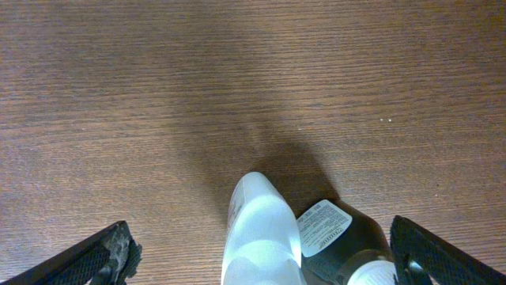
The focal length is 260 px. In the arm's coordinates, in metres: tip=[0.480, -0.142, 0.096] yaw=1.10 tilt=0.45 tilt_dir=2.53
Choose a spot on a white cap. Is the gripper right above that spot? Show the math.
White cap: pixel (375, 273)
Where the gripper would land: (242, 193)
Error right in the image ≈ 0.057 m
Error up in the image ≈ -0.025 m
Image right, in the arm's axes = (cos(yaw), sin(yaw)) = (cos(1.10), sin(1.10)) = (0.454, 0.891)
Image up, in the arm's axes = (-sin(yaw), cos(yaw)) = (-0.891, 0.454)
Move = error right × image right + error up × image up = 0.057 × (0.454, 0.891) + (-0.025) × (-0.891, 0.454) = (0.048, 0.039) m
New position = tip + move = (0.480, -0.142) + (0.048, 0.039) = (0.528, -0.103) m
Length of the move = √(0.048² + 0.039²) = 0.062 m
Lined up (within 0.02 m)? 0.062 ≥ 0.02, so no
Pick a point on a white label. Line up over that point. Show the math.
White label: pixel (324, 222)
Where the gripper would land: (242, 193)
Error right in the image ≈ 0.052 m
Error up in the image ≈ -0.015 m
Image right, in the arm's axes = (cos(yaw), sin(yaw)) = (cos(1.10), sin(1.10)) = (0.454, 0.891)
Image up, in the arm's axes = (-sin(yaw), cos(yaw)) = (-0.891, 0.454)
Move = error right × image right + error up × image up = 0.052 × (0.454, 0.891) + (-0.015) × (-0.891, 0.454) = (0.037, 0.040) m
New position = tip + move = (0.480, -0.142) + (0.037, 0.040) = (0.517, -0.102) m
Length of the move = √(0.037² + 0.040²) = 0.054 m
Already lined up (within 0.02 m)? 0.054 ≥ 0.02, so no
